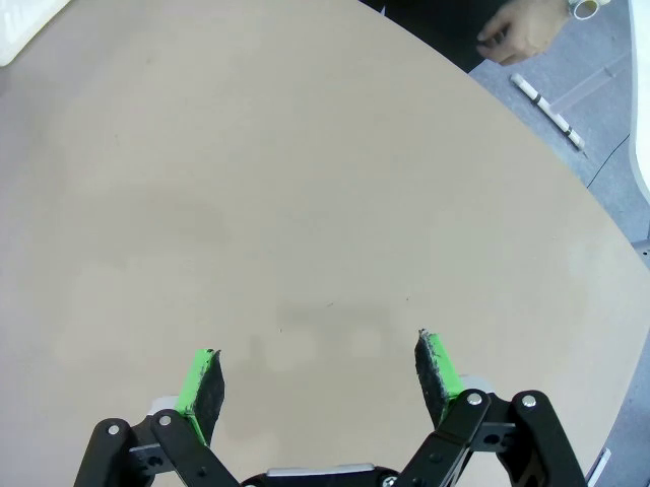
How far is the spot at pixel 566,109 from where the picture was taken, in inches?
43.7 inches.
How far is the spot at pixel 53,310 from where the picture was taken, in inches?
8.9 inches.
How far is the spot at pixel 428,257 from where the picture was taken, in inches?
11.1 inches.
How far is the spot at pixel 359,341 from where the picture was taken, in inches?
10.4 inches.
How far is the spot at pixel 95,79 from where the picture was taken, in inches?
10.0 inches.
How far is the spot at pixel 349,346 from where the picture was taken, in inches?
10.3 inches.
